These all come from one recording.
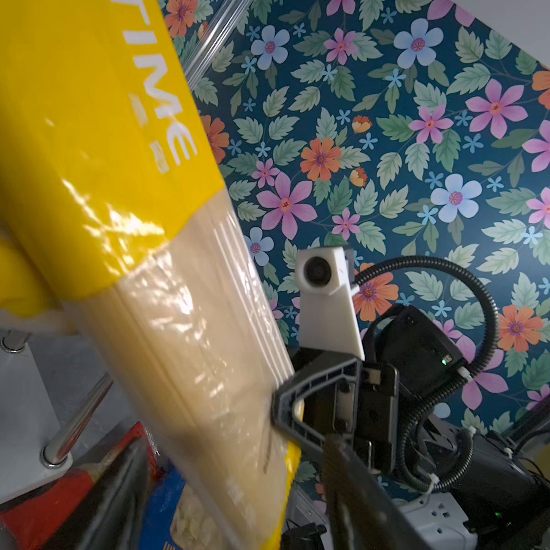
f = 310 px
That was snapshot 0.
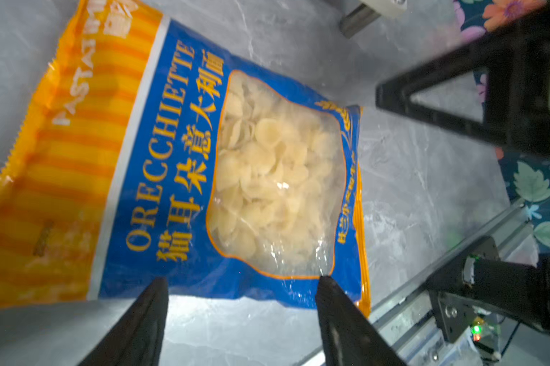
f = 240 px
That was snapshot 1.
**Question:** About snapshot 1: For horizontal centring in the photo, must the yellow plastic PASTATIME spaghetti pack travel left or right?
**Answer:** Right

